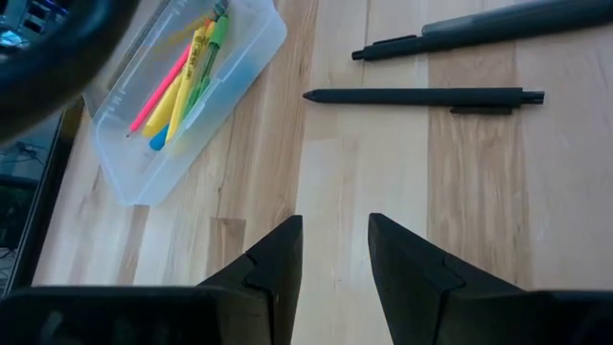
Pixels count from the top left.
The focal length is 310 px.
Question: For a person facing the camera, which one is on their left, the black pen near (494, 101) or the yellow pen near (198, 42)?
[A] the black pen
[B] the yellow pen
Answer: A

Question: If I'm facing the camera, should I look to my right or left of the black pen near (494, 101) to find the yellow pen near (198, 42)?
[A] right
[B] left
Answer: A

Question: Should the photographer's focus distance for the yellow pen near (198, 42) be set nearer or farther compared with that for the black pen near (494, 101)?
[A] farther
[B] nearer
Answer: A

